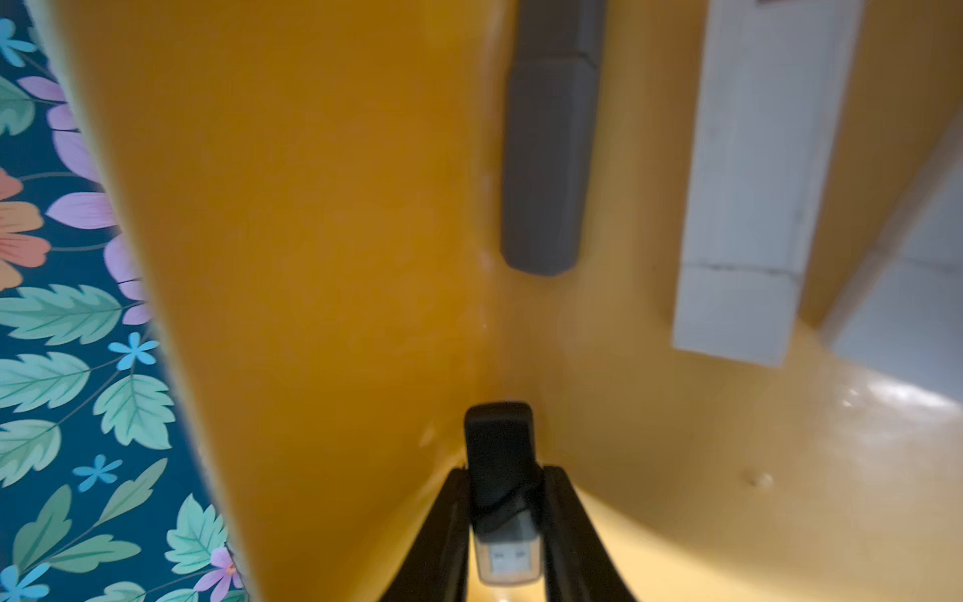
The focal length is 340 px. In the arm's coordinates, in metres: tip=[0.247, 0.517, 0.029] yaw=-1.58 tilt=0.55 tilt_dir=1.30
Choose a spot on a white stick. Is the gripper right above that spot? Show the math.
White stick: at (750, 208)
Where the gripper would land: (503, 470)
Error right in the image ≈ 0.044 m
Error up in the image ≈ 0.074 m
Image right, in the arm's axes = (cos(yaw), sin(yaw)) = (cos(-1.58), sin(-1.58)) = (-0.009, -1.000)
Image up, in the arm's axes = (-sin(yaw), cos(yaw)) = (1.000, -0.009)
Move = error right * image right + error up * image up = 0.044 * (-0.009, -1.000) + 0.074 * (1.000, -0.009) = (0.074, -0.045) m
New position = tip + move = (0.247, 0.517) + (0.074, -0.045) = (0.321, 0.472) m
Length of the move = sqrt(0.074^2 + (-0.045)^2) = 0.087 m
Lined up (within 0.02 m)? 0.087 >= 0.02, so no
